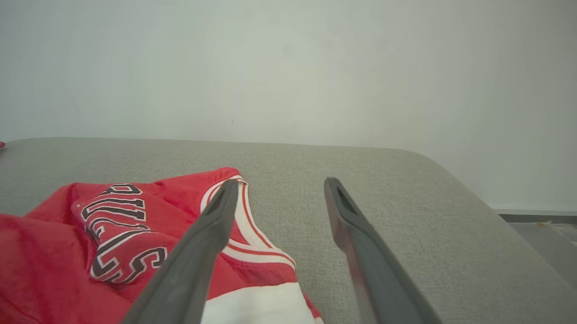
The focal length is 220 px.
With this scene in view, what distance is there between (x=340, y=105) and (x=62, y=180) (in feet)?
1.995

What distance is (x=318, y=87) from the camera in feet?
1.950

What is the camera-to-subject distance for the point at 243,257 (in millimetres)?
217

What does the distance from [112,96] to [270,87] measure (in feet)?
1.502

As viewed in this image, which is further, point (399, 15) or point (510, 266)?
point (399, 15)

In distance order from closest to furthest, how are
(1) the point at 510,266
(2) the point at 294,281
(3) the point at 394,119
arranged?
(2) the point at 294,281, (1) the point at 510,266, (3) the point at 394,119

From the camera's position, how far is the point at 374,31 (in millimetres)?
529

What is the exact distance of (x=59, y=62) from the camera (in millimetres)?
575

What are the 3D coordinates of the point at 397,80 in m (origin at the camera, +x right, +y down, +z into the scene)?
(0.288, -0.263, 0.580)

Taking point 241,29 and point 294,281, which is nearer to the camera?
point 294,281

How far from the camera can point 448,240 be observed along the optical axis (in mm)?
265

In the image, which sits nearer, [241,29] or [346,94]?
[241,29]

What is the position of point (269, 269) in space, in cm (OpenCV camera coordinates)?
(-1.9, 8.6, 21.1)

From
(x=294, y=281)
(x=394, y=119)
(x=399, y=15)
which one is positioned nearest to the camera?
(x=294, y=281)

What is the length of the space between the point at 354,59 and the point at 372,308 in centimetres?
62.3

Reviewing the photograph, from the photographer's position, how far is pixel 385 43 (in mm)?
541

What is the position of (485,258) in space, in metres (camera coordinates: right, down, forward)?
(0.225, 0.091, 0.244)

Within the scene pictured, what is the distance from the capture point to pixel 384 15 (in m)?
0.514

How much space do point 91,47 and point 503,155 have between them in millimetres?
1233

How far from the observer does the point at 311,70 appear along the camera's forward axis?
0.576 metres

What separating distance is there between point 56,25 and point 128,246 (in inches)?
29.22

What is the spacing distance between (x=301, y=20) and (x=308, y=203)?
471 mm

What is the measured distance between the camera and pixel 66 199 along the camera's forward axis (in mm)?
241
